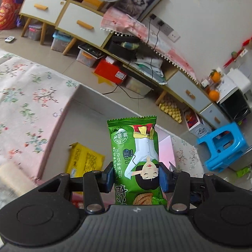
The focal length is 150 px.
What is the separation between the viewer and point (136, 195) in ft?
0.38

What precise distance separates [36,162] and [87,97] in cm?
16.3

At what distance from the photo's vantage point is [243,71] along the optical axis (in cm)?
109.8

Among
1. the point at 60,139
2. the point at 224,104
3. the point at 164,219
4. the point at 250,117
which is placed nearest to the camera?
the point at 164,219

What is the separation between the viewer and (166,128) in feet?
3.71

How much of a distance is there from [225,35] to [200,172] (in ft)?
4.24

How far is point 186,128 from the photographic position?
1.38 m

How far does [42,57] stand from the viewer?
78.6cm

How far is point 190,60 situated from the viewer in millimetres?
1142

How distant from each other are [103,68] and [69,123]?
83.7 cm

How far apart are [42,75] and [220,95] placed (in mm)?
1331

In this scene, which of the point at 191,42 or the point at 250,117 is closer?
the point at 191,42

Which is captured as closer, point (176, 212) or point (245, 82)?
point (176, 212)

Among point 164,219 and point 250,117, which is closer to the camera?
point 164,219

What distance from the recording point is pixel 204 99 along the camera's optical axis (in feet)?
3.69

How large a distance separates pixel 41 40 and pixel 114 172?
1.18 metres

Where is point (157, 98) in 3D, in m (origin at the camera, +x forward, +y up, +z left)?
(1.330, 0.261, -0.293)

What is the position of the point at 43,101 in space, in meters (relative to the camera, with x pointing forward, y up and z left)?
(0.245, 0.048, 0.160)

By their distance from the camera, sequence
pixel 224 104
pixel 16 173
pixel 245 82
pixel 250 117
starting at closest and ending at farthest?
pixel 16 173, pixel 245 82, pixel 224 104, pixel 250 117

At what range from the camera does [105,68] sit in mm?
986

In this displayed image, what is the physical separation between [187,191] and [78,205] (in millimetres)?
136

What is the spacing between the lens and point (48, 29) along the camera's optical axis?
0.80 m

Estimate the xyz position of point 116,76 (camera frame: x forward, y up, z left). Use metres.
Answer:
(1.029, 0.367, 0.075)
